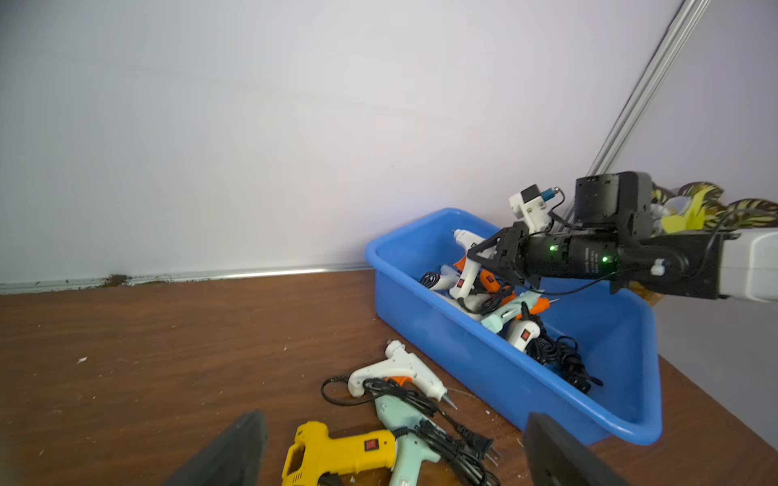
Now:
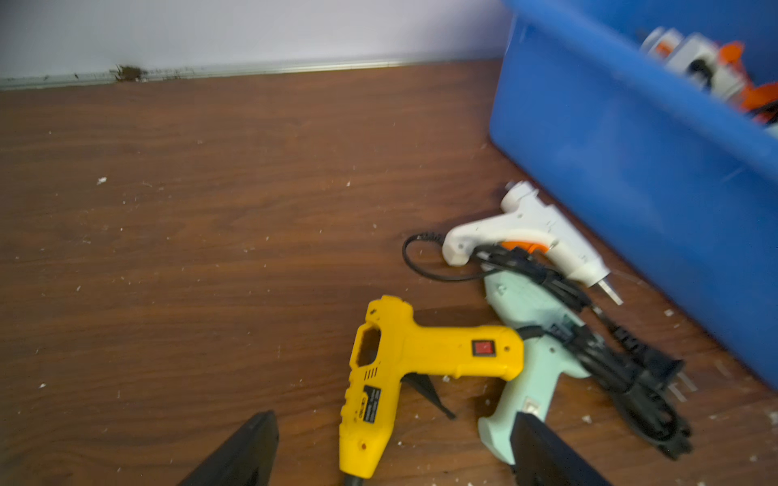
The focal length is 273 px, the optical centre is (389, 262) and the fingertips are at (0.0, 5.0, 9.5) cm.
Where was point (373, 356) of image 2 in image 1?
[299, 465]
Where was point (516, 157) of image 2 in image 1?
[392, 325]
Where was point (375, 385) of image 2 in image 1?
[300, 484]
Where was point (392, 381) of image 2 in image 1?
[312, 480]
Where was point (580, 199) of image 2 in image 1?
[430, 347]
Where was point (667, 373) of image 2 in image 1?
[485, 448]
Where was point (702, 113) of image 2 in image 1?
[452, 314]
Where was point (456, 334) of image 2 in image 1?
[355, 439]
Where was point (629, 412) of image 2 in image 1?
[465, 477]
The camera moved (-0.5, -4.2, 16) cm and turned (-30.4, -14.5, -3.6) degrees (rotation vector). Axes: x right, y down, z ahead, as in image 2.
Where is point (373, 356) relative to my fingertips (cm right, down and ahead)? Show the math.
Same point in image 1: (299, 465)
Lens distortion: small, but non-square pixels can throw off triangulation
Estimated depth ≈ 19.4 cm
Right of the camera ≈ -1.1 cm
Down from the camera ≈ 6.3 cm
Offset = (right, down, depth) - fingertips = (-1.1, 6.3, 19.4) - (0.0, 5.0, 9.5) = (-1.1, 1.3, 9.9) cm
Would closing now pinch that exact spot? no
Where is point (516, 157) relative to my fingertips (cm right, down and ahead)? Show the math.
Same point in image 1: (392, 325)
Lens distortion: small
Corrected for the turn = (392, 325) rotated by (30.4, 14.5, 3.6) degrees = (466, 178)
Disparity in x = 466 - 516 = -50 px
Pixels from centre = 466 - 389 = 77 px
Depth = (focal length × move right - pixels from centre × move ahead) / disparity = (273 × (-0.5) - 77 × 16) / (-50) = (-136.5 - 1232) / (-50) = -1368.5 / (-50) = 27.4 cm
Right of the camera ≈ 12.8 cm
Down from the camera ≈ -9.9 cm
Offset = (right, down, depth) - fingertips = (12.8, -9.9, 27.4) - (0.0, 5.0, 9.5) = (12.8, -14.9, 17.9) cm
Would closing now pinch that exact spot? no
